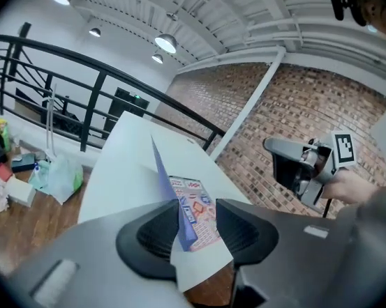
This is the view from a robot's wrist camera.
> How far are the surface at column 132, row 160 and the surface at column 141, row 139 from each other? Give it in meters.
Looks like 0.170m.
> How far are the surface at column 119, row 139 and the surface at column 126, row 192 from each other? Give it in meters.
Looks like 0.222m.
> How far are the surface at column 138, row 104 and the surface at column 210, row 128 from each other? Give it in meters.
Looks like 5.681m.
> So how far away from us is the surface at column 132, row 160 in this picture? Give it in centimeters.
That's 28.1cm.
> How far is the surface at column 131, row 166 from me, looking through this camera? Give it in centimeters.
25.9cm or so.
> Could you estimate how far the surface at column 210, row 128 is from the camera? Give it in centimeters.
Maybe 129.9cm.
